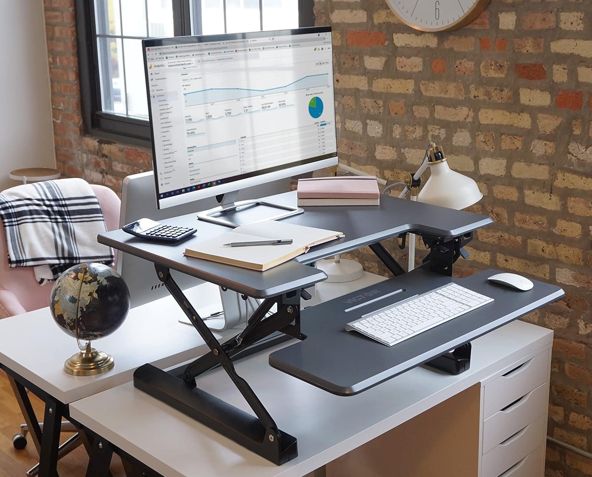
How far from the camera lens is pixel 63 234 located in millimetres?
2725

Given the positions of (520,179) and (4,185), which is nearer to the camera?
(520,179)

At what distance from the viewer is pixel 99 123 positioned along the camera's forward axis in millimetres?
3775

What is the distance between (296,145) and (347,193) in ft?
0.62

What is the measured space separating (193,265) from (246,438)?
353 mm

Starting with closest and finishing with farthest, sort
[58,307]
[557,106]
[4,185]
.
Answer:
[58,307] → [557,106] → [4,185]

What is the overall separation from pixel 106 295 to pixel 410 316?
0.69 meters

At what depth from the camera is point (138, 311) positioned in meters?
2.02

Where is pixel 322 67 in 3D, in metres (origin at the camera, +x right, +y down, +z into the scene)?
(0.07, -0.46, 1.89)

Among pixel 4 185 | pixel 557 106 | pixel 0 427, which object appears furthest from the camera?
pixel 4 185

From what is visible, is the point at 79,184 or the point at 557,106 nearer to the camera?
the point at 557,106

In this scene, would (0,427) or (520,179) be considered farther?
(0,427)

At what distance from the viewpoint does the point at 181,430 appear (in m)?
1.43

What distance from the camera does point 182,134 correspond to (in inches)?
62.1

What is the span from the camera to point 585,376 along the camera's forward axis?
6.63 ft

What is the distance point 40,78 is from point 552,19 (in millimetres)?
2975

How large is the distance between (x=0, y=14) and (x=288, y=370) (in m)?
3.22

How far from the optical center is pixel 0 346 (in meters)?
1.78

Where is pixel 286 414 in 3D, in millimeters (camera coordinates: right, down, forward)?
(-20, 373, 1491)

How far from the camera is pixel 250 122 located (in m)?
1.72

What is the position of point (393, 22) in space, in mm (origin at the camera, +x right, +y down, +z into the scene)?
(311, -690, 2246)

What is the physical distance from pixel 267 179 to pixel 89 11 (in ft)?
7.76

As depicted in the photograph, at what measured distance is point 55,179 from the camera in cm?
390
